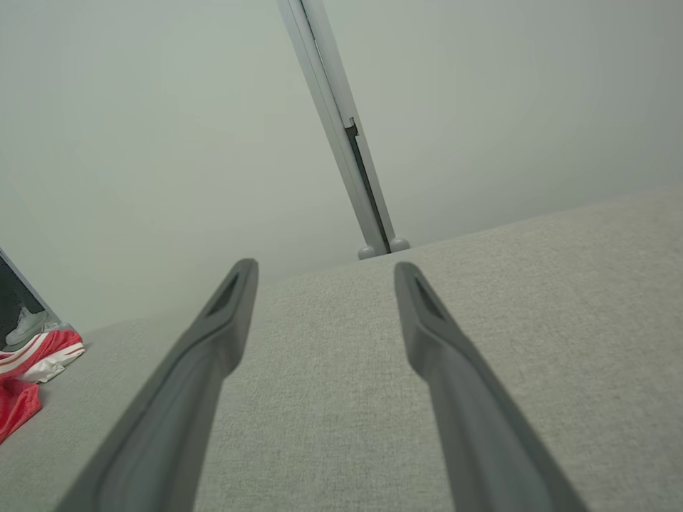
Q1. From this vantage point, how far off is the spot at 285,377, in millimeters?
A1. approximately 292 millimeters

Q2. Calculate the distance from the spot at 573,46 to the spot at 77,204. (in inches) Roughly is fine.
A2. approximately 40 inches

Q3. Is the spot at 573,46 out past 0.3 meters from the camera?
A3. yes

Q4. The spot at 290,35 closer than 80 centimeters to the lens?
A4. yes

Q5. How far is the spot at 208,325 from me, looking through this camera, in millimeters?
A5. approximately 79 millimeters

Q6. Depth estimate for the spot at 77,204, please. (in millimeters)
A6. approximately 778 millimeters

